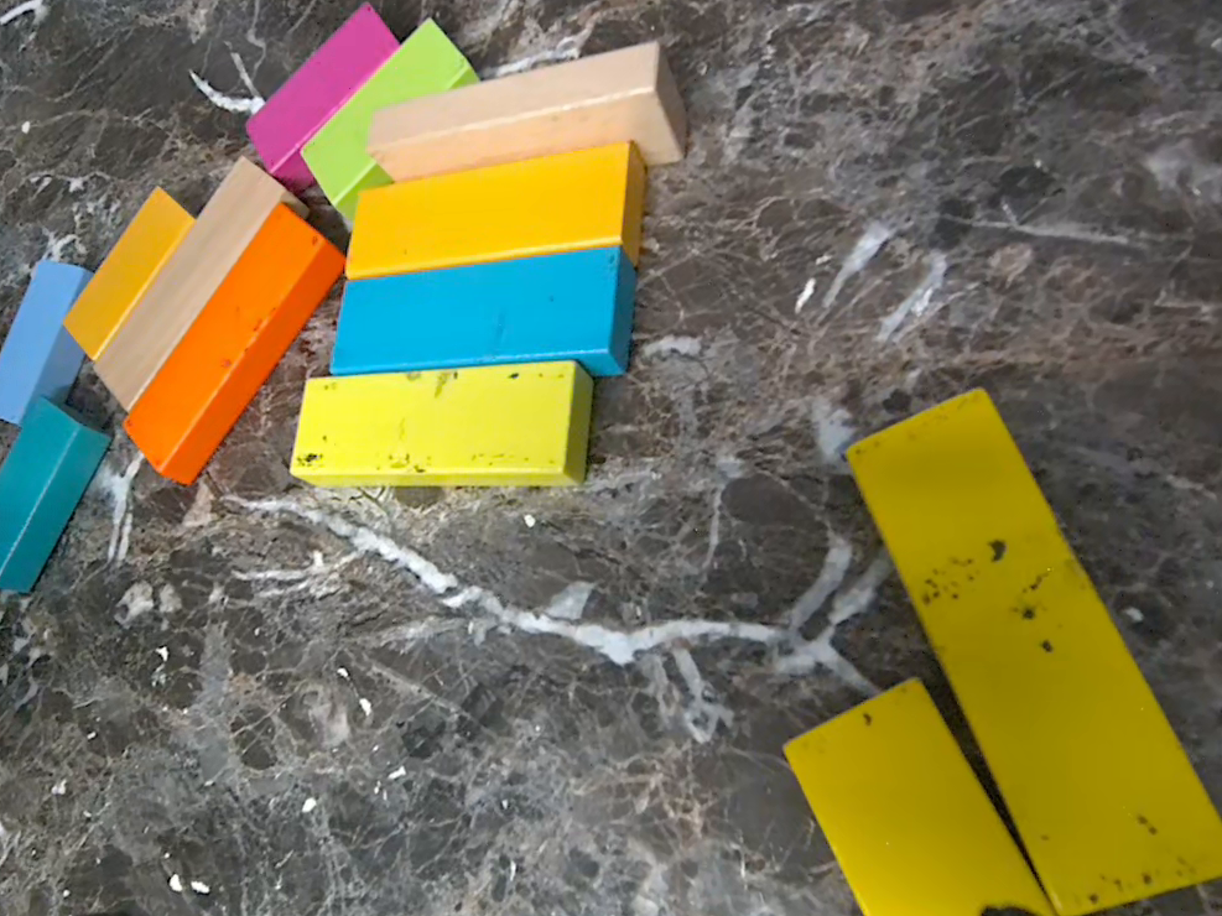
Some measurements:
<question>what's the real distance the long yellow block at x=1093, y=775 to the blue block at x=524, y=311
Give it in cm. Format: JSON</question>
<answer>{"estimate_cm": 15.8}</answer>
<question>Let's figure out how wide the shorter yellow block at x=492, y=425 is. Give it in cm. Format: JSON</question>
<answer>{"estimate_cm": 3.0}</answer>
<question>I'm trying to tell which is farther from the camera, the shorter yellow block at x=492, y=425 or the long yellow block at x=1093, y=775. Format: JSON</question>
<answer>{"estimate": "shorter yellow block"}</answer>
